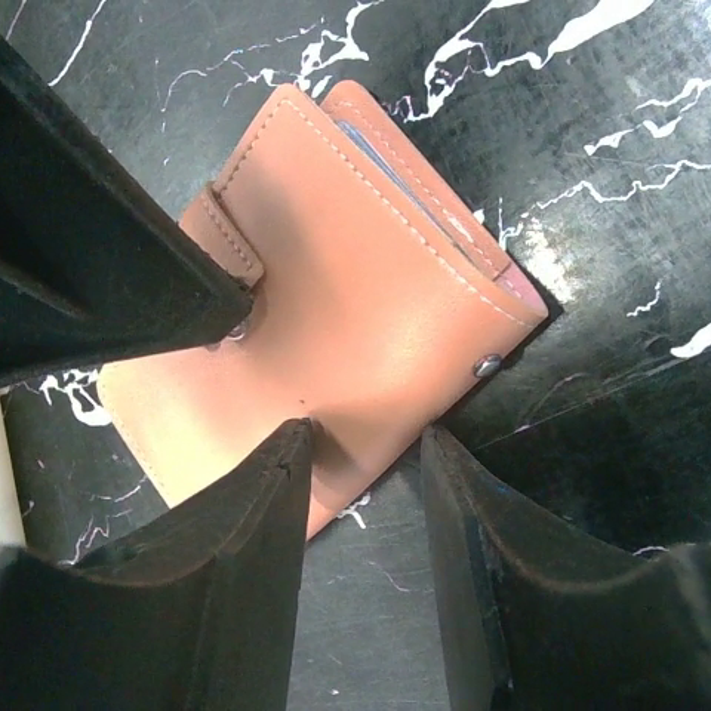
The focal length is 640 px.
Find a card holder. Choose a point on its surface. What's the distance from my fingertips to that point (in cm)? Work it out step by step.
Where the fingertips would meet: at (363, 438), depth ≈ 14.9 cm
Card holder: at (400, 304), depth ≈ 13.2 cm
Ahead = object depth - fingertip depth = 13.2 - 14.9 = -1.7 cm
Right of the fingertips ≈ 0.8 cm
Down from the fingertips ≈ -2.9 cm
Total distance = √(ahead² + right² + down²) = √((-1.7)² + 0.8² + (-2.9)²) = 3.5 cm
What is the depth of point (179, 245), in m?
0.120
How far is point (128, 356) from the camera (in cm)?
12.7
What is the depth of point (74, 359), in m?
0.119
